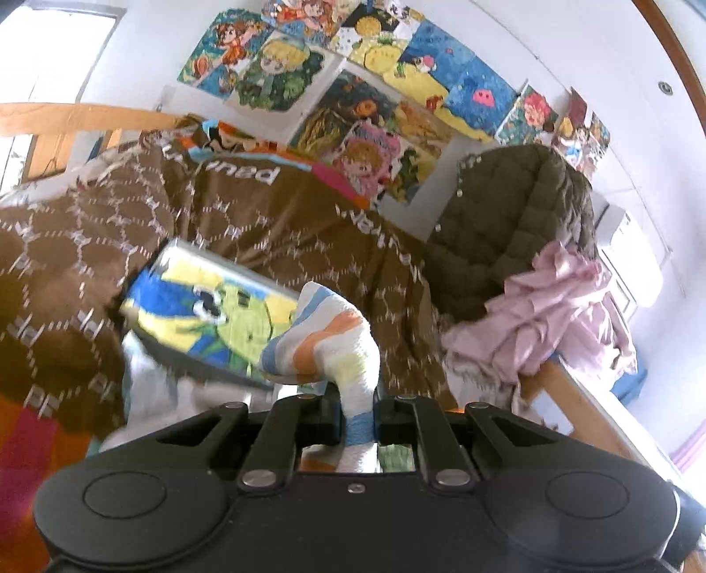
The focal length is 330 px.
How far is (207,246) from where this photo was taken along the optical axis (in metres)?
0.60

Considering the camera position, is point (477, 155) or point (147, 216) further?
point (477, 155)

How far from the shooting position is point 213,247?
0.60 metres

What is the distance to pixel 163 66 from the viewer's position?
886mm

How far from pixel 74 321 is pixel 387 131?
3.987 ft

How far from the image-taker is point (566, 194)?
0.83 m

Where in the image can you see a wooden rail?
(79, 117)

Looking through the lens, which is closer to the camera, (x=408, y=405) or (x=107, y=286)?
(x=408, y=405)

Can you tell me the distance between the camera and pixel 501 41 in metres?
1.01

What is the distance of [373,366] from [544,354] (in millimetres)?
681

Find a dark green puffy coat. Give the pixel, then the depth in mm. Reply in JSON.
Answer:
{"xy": [507, 233], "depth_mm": 912}

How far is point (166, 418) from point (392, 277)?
0.66 metres

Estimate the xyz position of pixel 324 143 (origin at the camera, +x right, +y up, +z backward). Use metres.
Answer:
(-0.125, 0.609, -1.147)

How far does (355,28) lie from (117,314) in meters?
1.28

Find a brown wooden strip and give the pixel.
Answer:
(680,57)

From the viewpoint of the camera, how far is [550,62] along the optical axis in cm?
105.1

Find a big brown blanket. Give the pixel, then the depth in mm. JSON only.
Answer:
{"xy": [264, 229], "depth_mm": 678}

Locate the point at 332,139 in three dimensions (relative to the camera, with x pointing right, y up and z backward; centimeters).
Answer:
(-9.3, 62.7, -114.1)

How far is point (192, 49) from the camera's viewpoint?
88.0 centimetres

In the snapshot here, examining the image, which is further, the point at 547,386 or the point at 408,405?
the point at 547,386

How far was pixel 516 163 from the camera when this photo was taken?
0.91 meters
